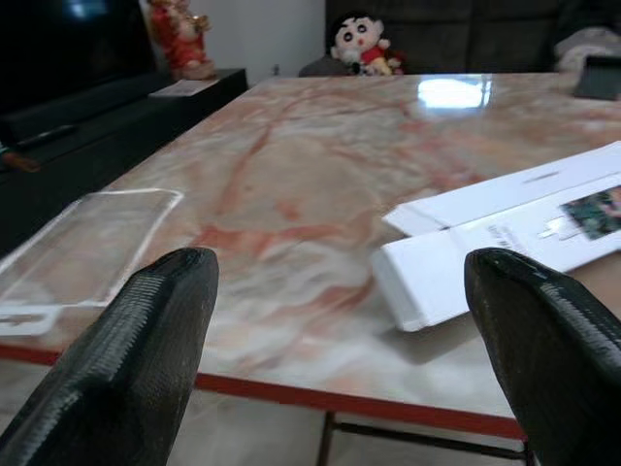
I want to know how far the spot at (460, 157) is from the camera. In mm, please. The spot at (460, 157) sits 478 millimeters from the camera.
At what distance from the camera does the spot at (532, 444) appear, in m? The spot at (532, 444) sits 0.07 meters from the camera.
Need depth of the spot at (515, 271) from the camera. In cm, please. The distance between the lens and the spot at (515, 271) is 8 centimeters.
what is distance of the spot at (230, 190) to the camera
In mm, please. The camera is separated from the spot at (230, 190) by 449 millimeters.
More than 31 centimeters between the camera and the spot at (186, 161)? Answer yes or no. yes
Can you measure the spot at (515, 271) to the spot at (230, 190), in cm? The segment joining the spot at (515, 271) and the spot at (230, 190) has a length of 40 centimeters.
